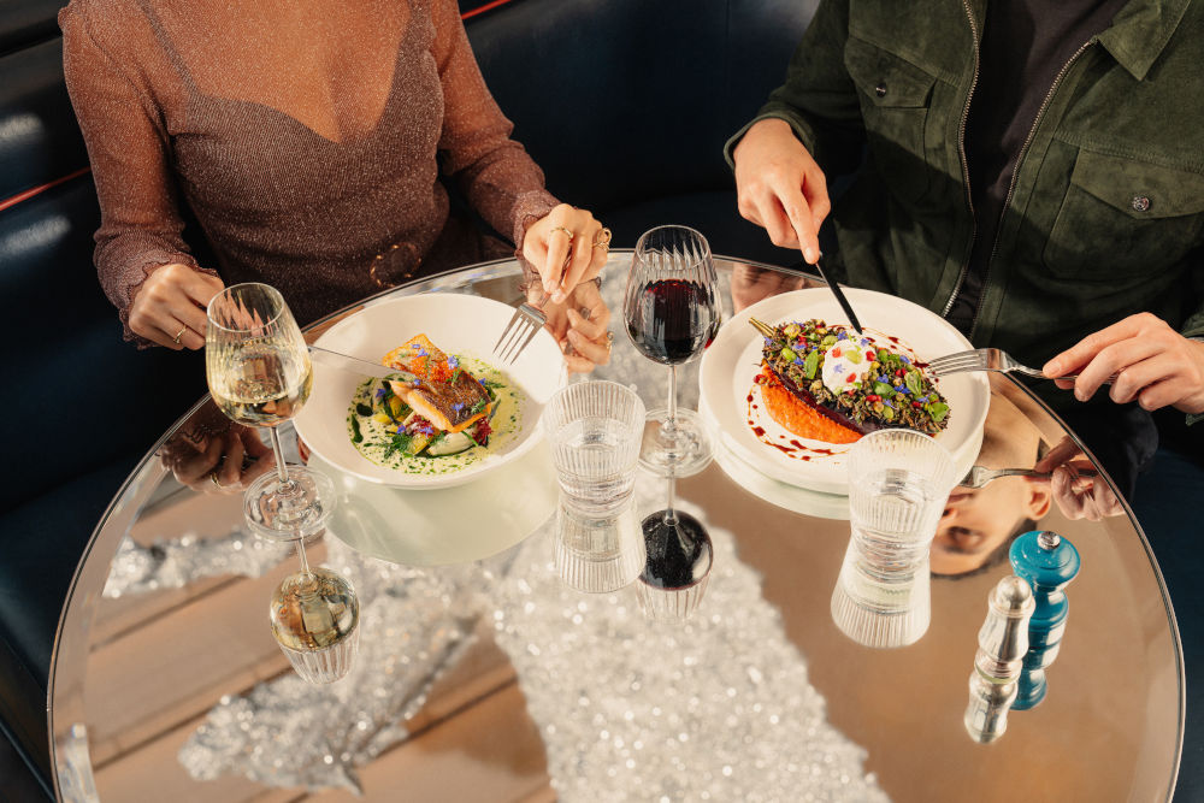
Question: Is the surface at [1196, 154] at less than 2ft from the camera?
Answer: No

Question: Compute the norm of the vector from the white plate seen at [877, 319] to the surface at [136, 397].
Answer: It's about 2.8ft.

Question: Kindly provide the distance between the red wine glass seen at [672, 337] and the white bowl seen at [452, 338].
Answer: Just about 1.0ft.

